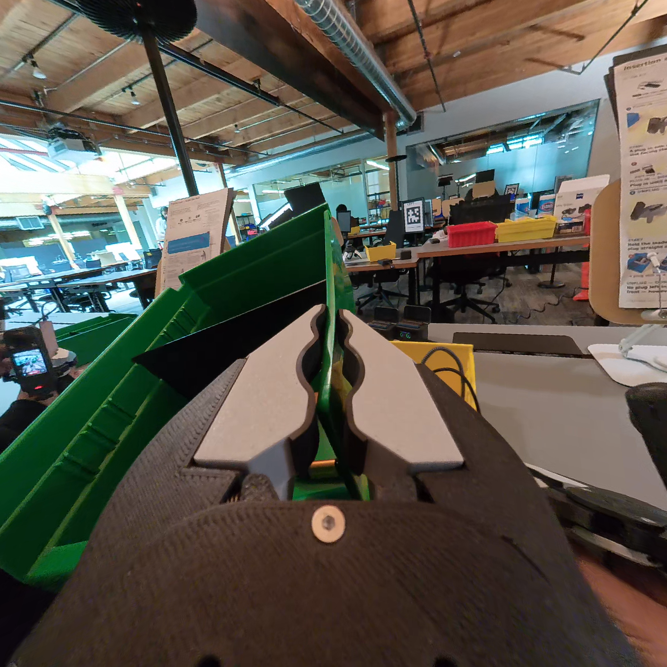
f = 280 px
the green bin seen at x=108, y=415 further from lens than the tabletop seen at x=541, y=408 No.
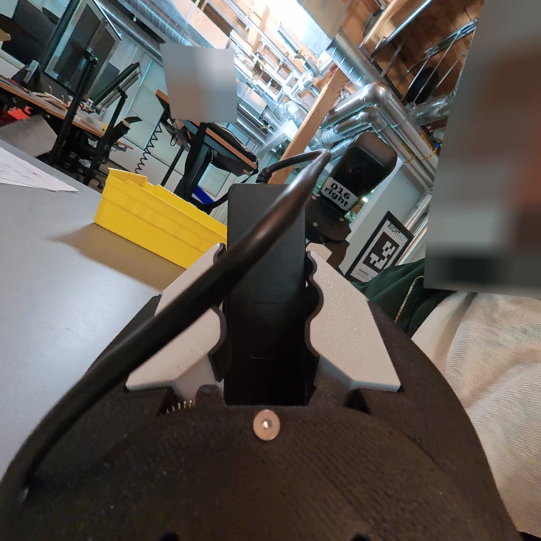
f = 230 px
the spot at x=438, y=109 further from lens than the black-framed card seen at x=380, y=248 Yes.
